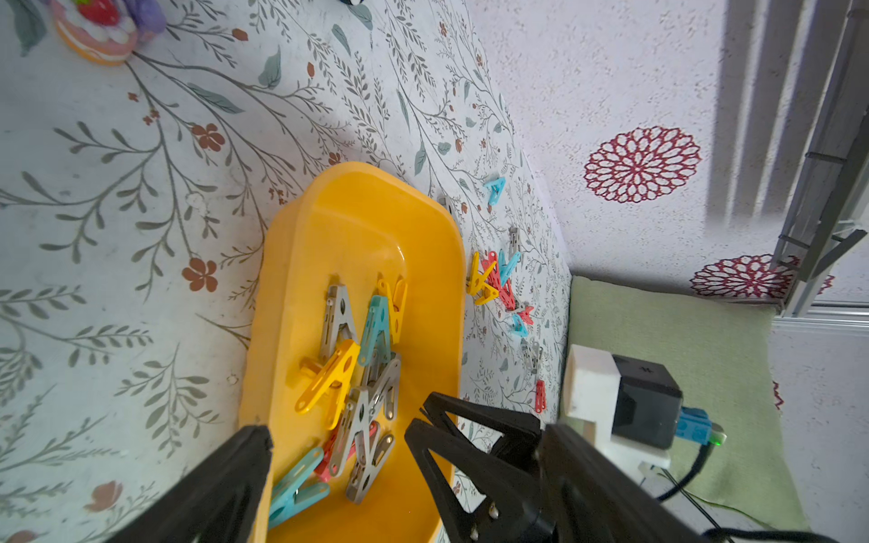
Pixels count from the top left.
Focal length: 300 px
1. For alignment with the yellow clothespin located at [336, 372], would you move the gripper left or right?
My answer: left.
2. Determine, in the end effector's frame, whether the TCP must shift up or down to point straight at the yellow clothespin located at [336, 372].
You'd move down.
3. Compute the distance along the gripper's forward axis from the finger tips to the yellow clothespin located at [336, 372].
0.097 m from the fingertips.
